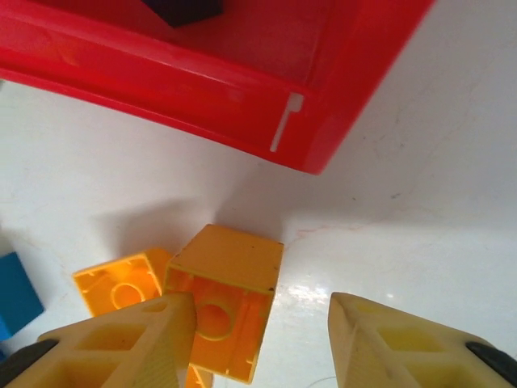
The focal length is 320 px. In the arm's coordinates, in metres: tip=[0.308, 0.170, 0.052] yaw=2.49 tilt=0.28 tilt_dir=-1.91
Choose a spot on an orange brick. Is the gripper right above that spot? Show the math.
Orange brick: pixel (226, 295)
Where the gripper would land: (261, 307)
Offset right in the image ≈ -0.010 m
Offset up in the image ≈ 0.004 m
Image right, in the arm's axes = (cos(yaw), sin(yaw)) = (cos(2.49), sin(2.49)) = (-0.795, 0.606)
Image up, in the arm's axes = (-sin(yaw), cos(yaw)) = (-0.606, -0.795)
Move = offset right × image right + offset up × image up = -0.010 × (-0.795, 0.606) + 0.004 × (-0.606, -0.795) = (0.006, -0.009) m
New position = tip + move = (0.308, 0.170) + (0.006, -0.009) = (0.314, 0.161) m
Length of the move = √(0.006² + (-0.009)²) = 0.011 m
Lined up (within 0.02 m)? 0.011 < 0.02, so yes
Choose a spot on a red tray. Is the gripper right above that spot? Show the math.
Red tray: pixel (242, 89)
Where the gripper would land: (261, 307)
Offset right in the image ≈ -0.004 m
Offset up in the image ≈ 0.061 m
Image right, in the arm's axes = (cos(yaw), sin(yaw)) = (cos(2.49), sin(2.49)) = (-0.795, 0.606)
Image up, in the arm's axes = (-sin(yaw), cos(yaw)) = (-0.606, -0.795)
Move = offset right × image right + offset up × image up = -0.004 × (-0.795, 0.606) + 0.061 × (-0.606, -0.795) = (-0.034, -0.051) m
New position = tip + move = (0.308, 0.170) + (-0.034, -0.051) = (0.274, 0.119) m
Length of the move = √((-0.034)² + (-0.051)²) = 0.061 m
Lined up (within 0.02 m)? 0.061 ≥ 0.02, so no
